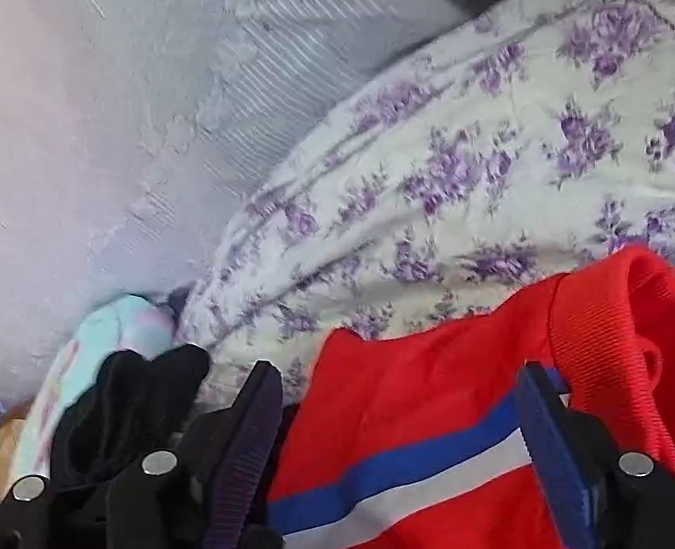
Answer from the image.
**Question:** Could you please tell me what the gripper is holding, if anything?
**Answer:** Nothing clearly held

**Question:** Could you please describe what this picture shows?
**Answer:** A robot gripper is positioned over a red garment with blue and white stripes, with a black cloth item, a pale fabric with purple flowers and a light blue-green item nearby, next to a pale textured surface.

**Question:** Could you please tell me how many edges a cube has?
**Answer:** 12 edges

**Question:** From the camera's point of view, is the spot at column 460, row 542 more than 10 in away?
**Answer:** nope

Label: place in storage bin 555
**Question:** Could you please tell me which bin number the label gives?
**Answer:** 555

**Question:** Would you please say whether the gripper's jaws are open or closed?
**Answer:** Open

